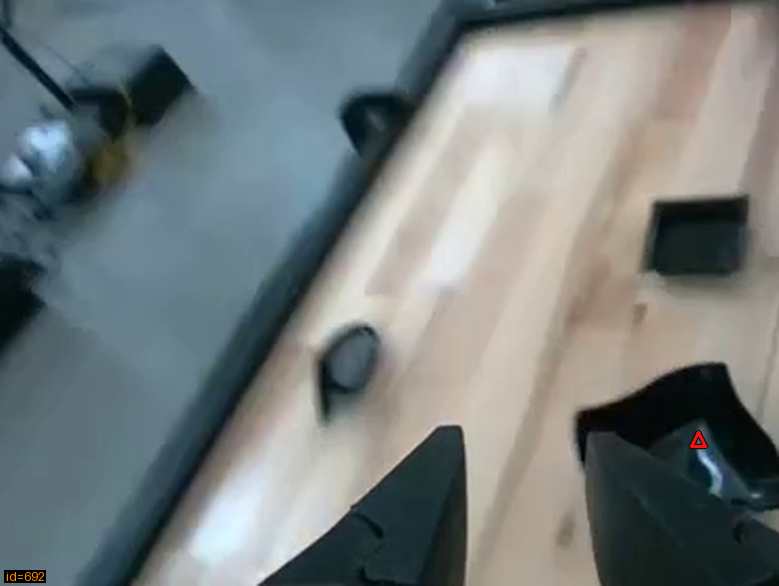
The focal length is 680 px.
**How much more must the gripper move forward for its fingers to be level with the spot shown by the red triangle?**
20.6 centimetres.

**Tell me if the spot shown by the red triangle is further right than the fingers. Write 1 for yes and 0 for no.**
1

